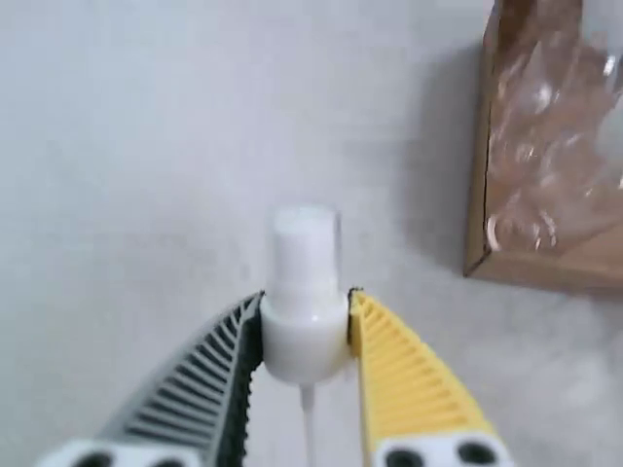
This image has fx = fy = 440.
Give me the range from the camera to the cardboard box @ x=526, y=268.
About 21.3 centimeters from the camera.
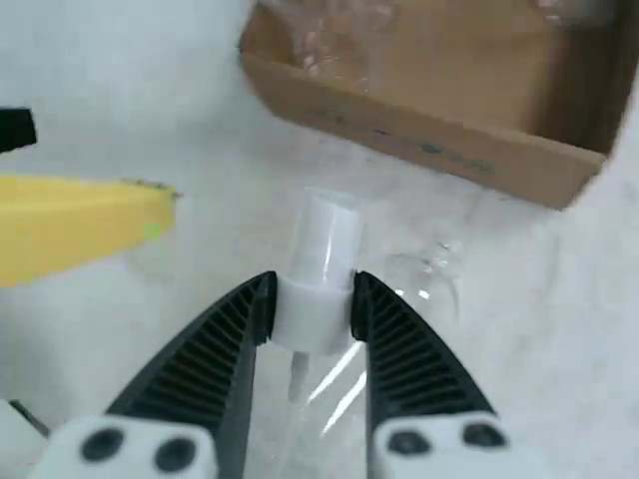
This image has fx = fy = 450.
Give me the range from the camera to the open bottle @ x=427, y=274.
About 21.6 centimeters from the camera.
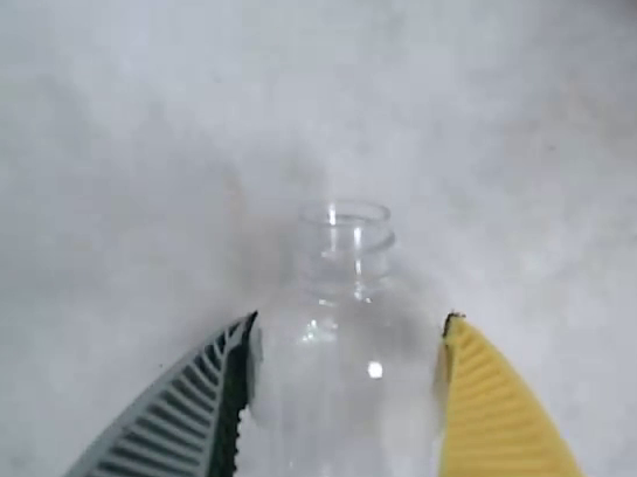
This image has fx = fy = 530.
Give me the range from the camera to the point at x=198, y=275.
About 13.5 centimeters from the camera.
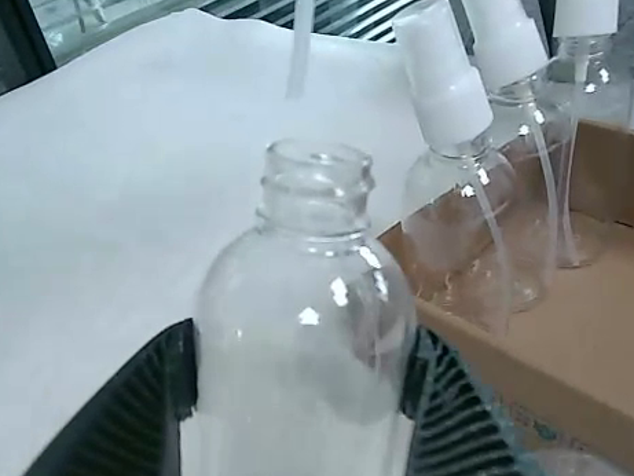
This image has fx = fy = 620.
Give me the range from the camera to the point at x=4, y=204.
About 45.4 centimeters from the camera.
